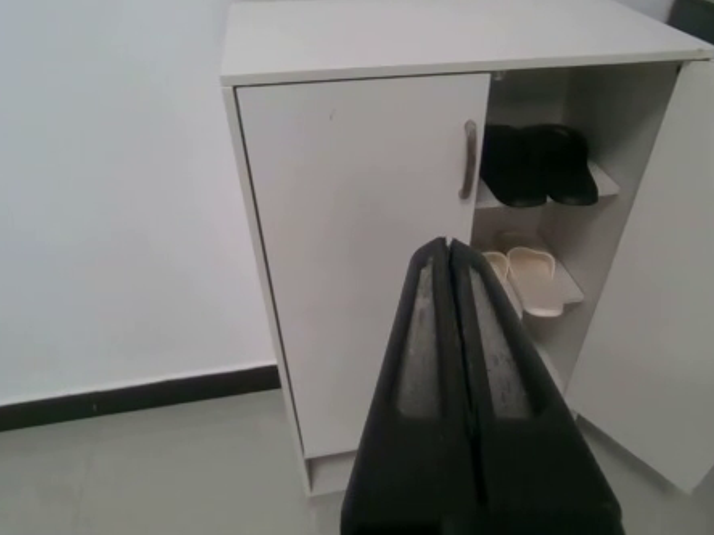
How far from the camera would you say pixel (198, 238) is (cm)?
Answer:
93.9 centimetres
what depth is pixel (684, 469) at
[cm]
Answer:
79.5 centimetres
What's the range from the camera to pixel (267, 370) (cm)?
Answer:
115.4 centimetres
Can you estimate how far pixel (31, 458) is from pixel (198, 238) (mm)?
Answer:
602 millimetres
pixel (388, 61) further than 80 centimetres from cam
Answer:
no
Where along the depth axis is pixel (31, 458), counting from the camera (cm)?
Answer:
110.3 centimetres
